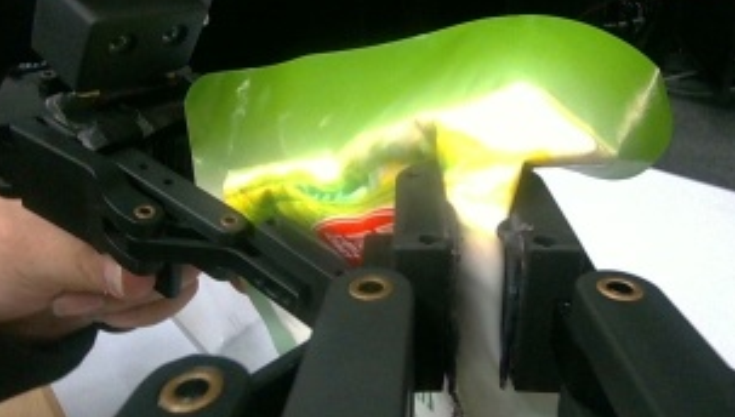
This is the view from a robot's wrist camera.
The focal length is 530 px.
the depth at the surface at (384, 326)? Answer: ~0.063 m
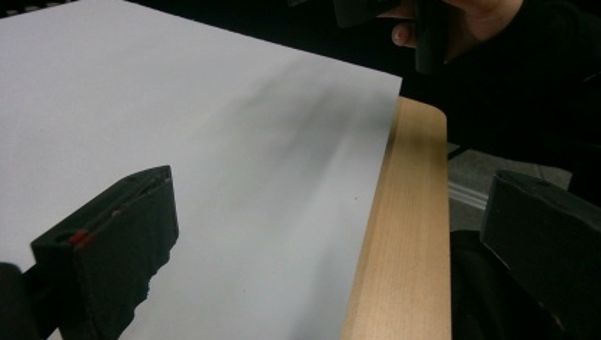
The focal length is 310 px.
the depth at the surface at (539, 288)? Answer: ~0.070 m
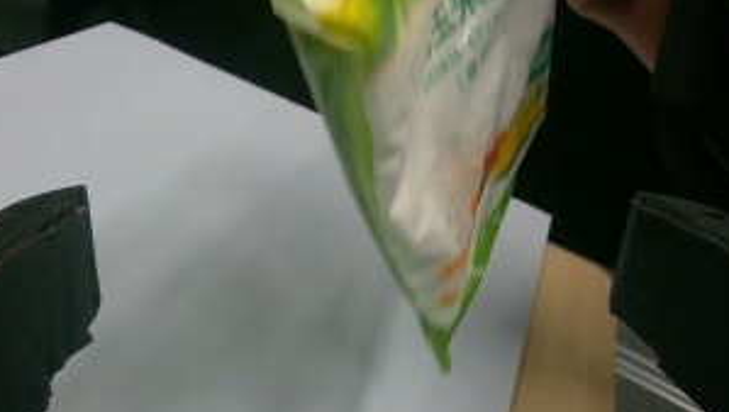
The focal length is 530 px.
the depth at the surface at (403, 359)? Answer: ~0.327 m
